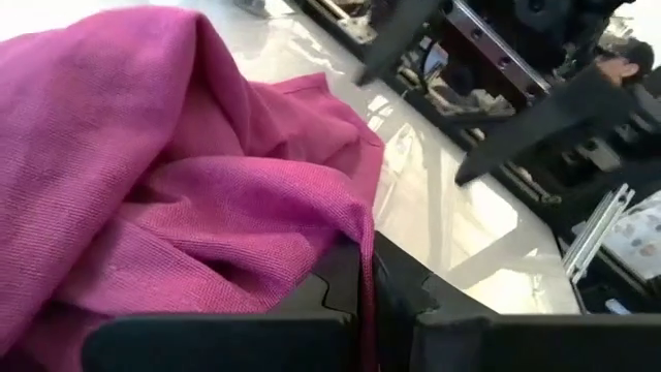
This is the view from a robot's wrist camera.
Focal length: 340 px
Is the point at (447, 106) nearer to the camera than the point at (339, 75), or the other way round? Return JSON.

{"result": "point at (339, 75)"}

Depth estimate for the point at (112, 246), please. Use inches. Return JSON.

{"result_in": 3.7}

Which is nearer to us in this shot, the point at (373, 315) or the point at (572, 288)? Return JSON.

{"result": "point at (373, 315)"}

